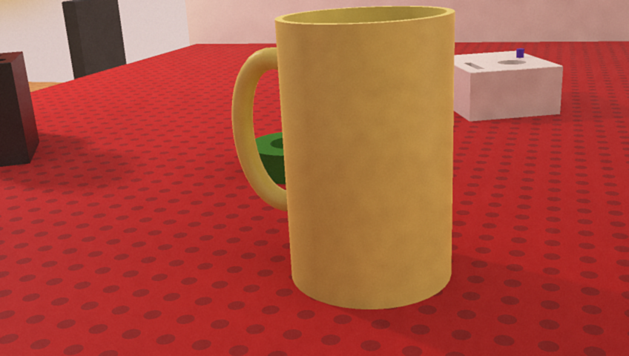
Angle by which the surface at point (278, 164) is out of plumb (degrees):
0
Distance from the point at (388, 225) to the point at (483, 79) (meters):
0.321
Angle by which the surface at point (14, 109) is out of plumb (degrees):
0
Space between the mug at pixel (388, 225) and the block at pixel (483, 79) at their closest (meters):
0.248
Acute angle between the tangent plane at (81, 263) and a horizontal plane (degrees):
0
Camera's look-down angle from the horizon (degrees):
18
